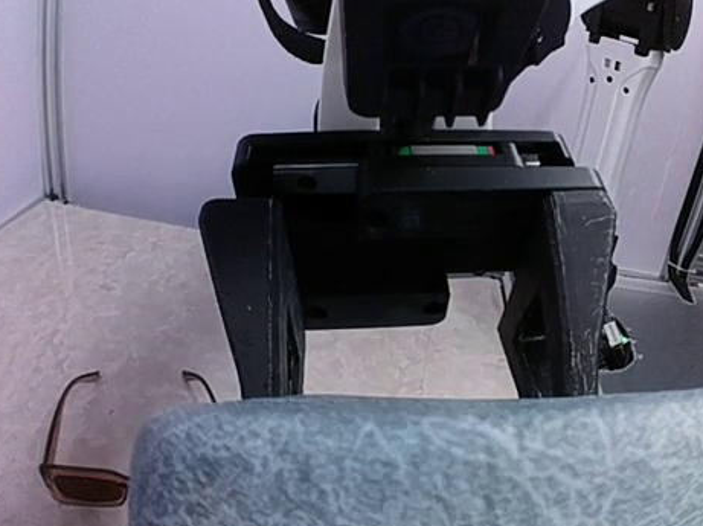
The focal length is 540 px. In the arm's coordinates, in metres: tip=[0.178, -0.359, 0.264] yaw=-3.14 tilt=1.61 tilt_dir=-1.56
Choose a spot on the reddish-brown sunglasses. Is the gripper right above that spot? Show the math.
Reddish-brown sunglasses: at (84, 476)
Spot straight below the gripper: below the picture
Gap right in the picture ≈ -0.202 m
Gap up in the picture ≈ 0.133 m
Picture right, in the arm's axes = (cos(yaw), sin(yaw)) = (cos(-3.14), sin(-3.14)) = (-1.000, -0.002)
Picture up, in the arm's axes = (-sin(yaw), cos(yaw)) = (0.002, -1.000)
Move = gap right * picture right + gap up * picture up = -0.202 * (-1.000, -0.002) + 0.133 * (0.002, -1.000) = (0.202, -0.133) m
Target = tip + move = (0.178, -0.359) + (0.202, -0.133) = (0.380, -0.492) m
Distance to move = sqrt(0.202^2 + (-0.133)^2) = 0.242 m
Lined up (within 0.02 m)? 0.242 >= 0.02, so no
